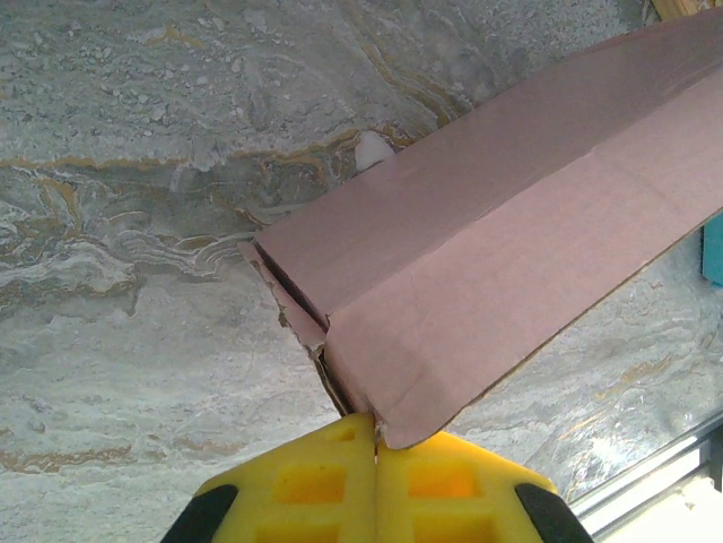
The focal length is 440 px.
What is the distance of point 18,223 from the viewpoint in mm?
173

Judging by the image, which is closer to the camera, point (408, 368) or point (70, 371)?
point (408, 368)

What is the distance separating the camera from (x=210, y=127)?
0.190 m

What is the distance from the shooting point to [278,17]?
7.48 inches

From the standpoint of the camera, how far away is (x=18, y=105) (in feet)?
0.541

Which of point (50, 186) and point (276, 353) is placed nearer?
point (50, 186)

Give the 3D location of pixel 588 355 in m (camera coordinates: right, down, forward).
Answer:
(0.154, 0.058, 0.308)

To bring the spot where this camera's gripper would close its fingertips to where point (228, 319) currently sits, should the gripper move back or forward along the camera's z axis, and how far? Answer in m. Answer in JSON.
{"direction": "forward", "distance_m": 0.119}

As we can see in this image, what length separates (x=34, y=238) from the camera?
0.578 feet

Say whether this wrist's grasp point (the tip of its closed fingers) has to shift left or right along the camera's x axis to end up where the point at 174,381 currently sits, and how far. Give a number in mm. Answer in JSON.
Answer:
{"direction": "left", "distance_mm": 93}

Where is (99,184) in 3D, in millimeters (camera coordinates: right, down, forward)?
(-110, -36, 180)

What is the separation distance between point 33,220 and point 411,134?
6.71 inches

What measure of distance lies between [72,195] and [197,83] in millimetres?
68

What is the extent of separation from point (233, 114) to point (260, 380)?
0.128 metres

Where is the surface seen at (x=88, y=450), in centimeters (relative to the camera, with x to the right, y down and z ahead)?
(-12.8, 8.2, 20.2)

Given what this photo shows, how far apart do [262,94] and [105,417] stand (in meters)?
0.163

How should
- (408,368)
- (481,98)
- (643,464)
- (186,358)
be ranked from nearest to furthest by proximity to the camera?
(408,368), (186,358), (481,98), (643,464)

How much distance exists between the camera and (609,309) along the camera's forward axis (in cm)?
30.5

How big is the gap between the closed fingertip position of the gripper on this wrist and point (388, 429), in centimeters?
1.6

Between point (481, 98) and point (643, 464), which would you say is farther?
point (643, 464)

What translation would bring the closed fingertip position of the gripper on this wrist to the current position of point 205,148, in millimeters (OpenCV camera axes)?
(-72, -88, 99)

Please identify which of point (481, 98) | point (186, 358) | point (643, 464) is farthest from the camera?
point (643, 464)

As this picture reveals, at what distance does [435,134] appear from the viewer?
21.8 cm

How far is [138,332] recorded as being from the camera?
19.8 cm

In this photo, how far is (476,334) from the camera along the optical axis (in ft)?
0.279

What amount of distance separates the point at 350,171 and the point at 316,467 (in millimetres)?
168

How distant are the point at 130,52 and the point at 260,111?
2.12 inches
